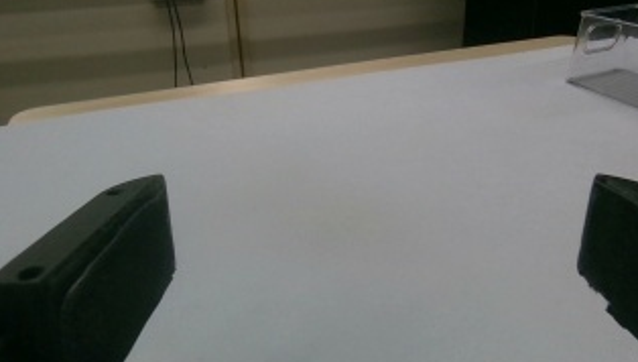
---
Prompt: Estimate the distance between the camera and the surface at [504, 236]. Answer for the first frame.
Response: 0.256 m

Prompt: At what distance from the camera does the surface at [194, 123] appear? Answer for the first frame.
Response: 0.387 m

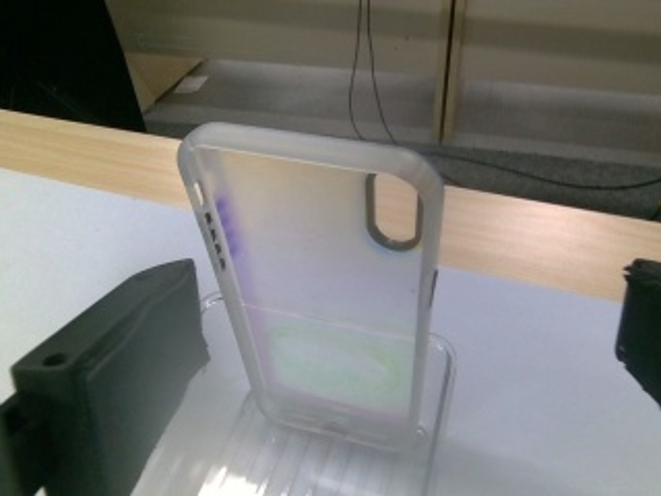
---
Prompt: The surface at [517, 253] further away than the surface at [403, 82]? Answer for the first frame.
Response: No

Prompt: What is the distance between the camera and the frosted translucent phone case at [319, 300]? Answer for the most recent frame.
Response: 0.158 m

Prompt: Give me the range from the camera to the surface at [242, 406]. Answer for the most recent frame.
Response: 0.222 m

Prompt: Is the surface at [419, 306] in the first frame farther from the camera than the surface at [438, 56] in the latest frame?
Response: No

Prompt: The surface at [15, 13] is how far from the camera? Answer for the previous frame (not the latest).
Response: 1.193 m

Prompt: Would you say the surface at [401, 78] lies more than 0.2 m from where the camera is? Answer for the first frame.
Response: Yes

